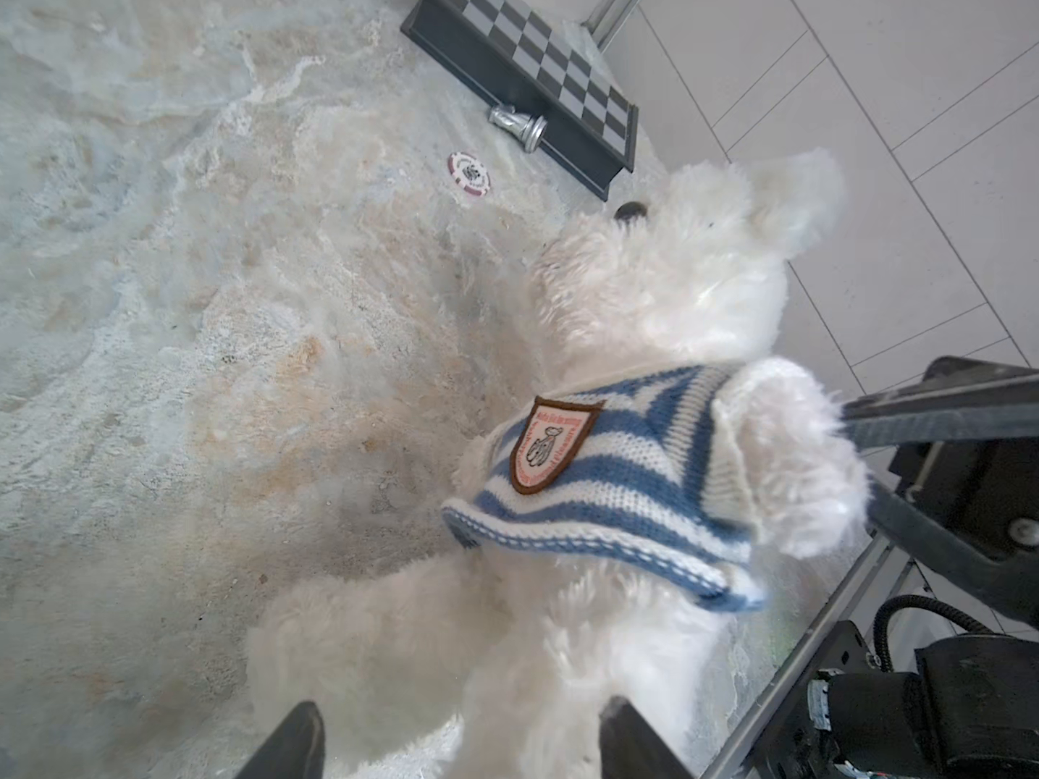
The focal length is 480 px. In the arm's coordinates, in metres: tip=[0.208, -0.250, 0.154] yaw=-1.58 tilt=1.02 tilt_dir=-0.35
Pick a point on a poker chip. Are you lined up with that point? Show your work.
Poker chip: at (467, 169)
Where the gripper would land if lowered vertically: (289, 721)
Error right in the picture ≈ 0.088 m
Error up in the picture ≈ 0.386 m
Picture right, in the arm's axes = (cos(yaw), sin(yaw)) = (cos(-1.58), sin(-1.58)) = (-0.009, -1.000)
Picture up, in the arm's axes = (-sin(yaw), cos(yaw)) = (1.000, -0.009)
Move = error right × picture right + error up × picture up = 0.088 × (-0.009, -1.000) + 0.386 × (1.000, -0.009) = (0.385, -0.091) m
Goal = tip + move = (0.208, -0.250) + (0.385, -0.091) = (0.593, -0.341) m
Distance to move = √(0.385² + (-0.091)²) = 0.396 m
Lined up (within 0.02 m)? 0.396 ≥ 0.02, so no
